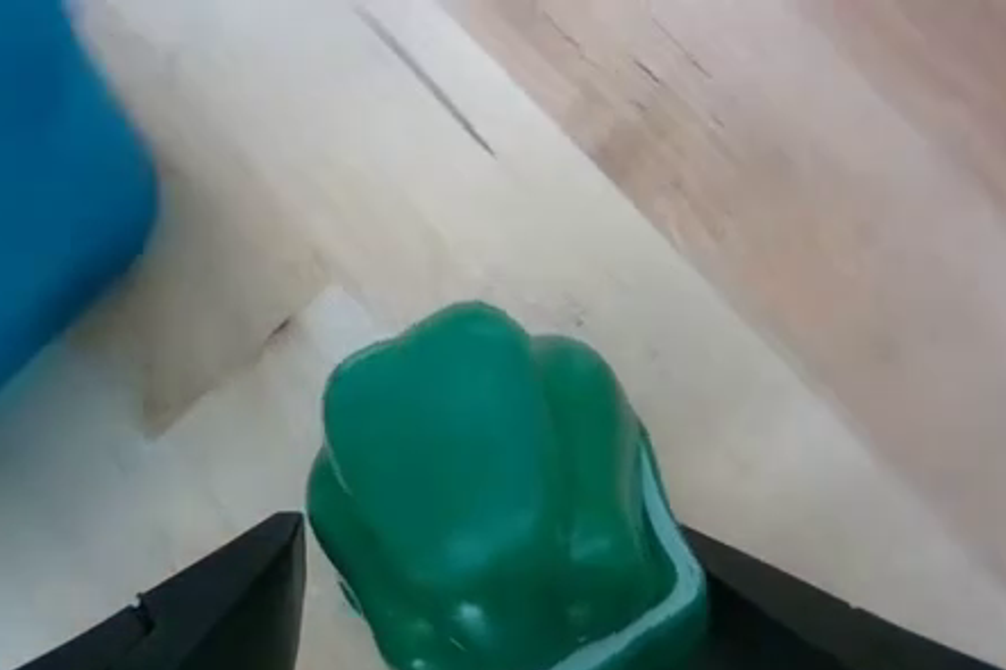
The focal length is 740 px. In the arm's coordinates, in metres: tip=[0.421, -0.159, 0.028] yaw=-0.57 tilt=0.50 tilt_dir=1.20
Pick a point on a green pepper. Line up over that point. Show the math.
Green pepper: pixel (503, 512)
Where the gripper would land: (471, 545)
Error right in the image ≈ 0.005 m
Error up in the image ≈ 0.004 m
Image right, in the arm's axes = (cos(yaw), sin(yaw)) = (cos(-0.57), sin(-0.57)) = (0.842, -0.540)
Image up, in the arm's axes = (-sin(yaw), cos(yaw)) = (0.540, 0.842)
Move = error right * image right + error up * image up = 0.005 * (0.842, -0.540) + 0.004 * (0.540, 0.842) = (0.006, 0.001) m
Goal = tip + move = (0.421, -0.159) + (0.006, 0.001) = (0.427, -0.158) m
Distance to move = sqrt(0.006^2 + 0.001^2) = 0.006 m
Lined up before the move (within 0.02 m)? 0.006 < 0.02, so yes
